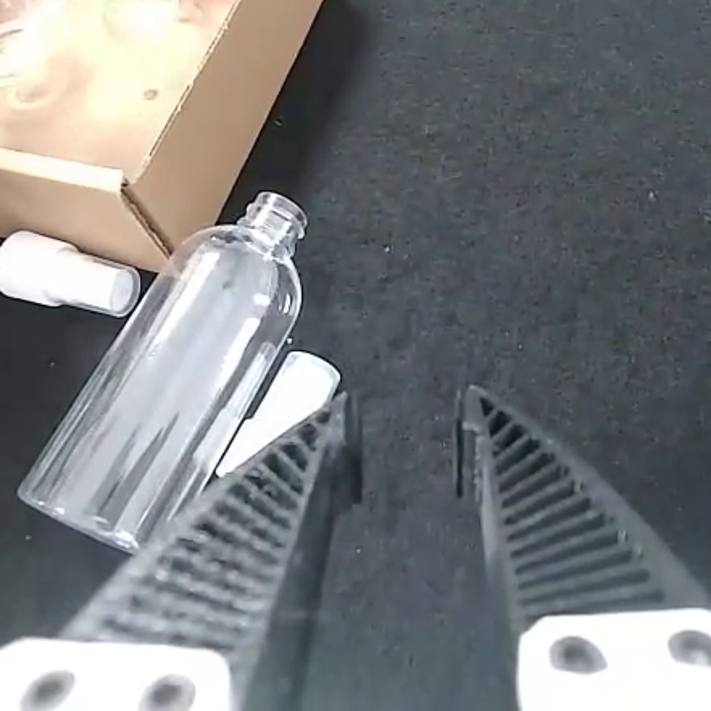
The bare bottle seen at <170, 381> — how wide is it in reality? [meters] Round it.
0.04 m.
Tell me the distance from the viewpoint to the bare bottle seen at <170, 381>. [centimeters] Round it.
19 cm.
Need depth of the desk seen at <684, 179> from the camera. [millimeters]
233 mm.
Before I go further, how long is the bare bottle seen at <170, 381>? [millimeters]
101 mm.
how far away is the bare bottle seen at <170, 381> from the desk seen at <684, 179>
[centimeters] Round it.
17 cm.
